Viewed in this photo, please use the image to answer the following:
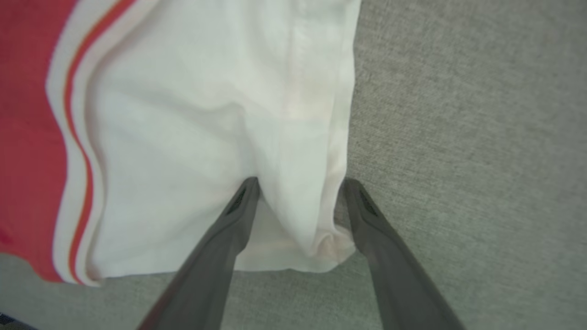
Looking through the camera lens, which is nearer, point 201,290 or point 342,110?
point 201,290

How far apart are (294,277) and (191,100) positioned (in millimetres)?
87

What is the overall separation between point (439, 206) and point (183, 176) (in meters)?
0.11

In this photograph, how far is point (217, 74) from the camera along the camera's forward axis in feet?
0.28

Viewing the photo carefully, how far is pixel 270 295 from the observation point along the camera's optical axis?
0.10 meters

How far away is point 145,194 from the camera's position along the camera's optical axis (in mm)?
93

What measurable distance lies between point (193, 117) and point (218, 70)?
2.1 cm

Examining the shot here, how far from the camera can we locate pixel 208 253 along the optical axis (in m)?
0.07

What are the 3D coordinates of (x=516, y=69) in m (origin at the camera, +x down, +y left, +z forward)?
(-0.036, -0.084, 0.081)

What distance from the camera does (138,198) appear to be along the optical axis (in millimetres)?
94

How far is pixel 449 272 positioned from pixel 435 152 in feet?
0.18

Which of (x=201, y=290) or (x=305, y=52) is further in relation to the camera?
(x=305, y=52)

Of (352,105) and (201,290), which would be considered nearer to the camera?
(201,290)

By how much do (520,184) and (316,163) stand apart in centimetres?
8.6

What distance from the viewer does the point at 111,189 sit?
0.09m

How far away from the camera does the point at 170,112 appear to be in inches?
3.50

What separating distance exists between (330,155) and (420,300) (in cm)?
5.2

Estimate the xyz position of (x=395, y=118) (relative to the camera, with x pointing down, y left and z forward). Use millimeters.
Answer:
(-17, -38, 83)

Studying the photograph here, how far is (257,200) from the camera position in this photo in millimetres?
92

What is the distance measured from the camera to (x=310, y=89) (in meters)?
0.08

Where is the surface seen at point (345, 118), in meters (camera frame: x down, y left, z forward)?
(-0.017, -0.019, 0.083)
